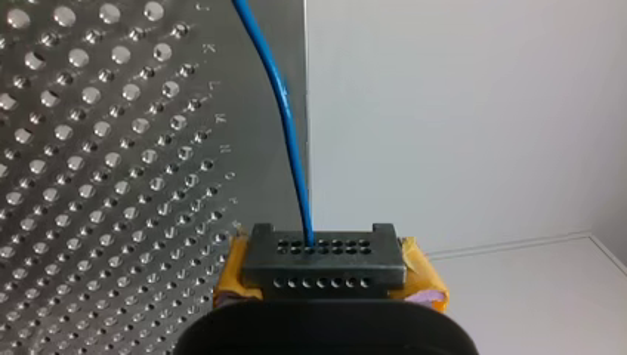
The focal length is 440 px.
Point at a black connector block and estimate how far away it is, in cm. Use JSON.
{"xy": [326, 259], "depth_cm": 11.3}
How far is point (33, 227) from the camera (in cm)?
27.4
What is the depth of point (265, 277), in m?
0.11
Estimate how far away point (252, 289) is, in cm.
11.2
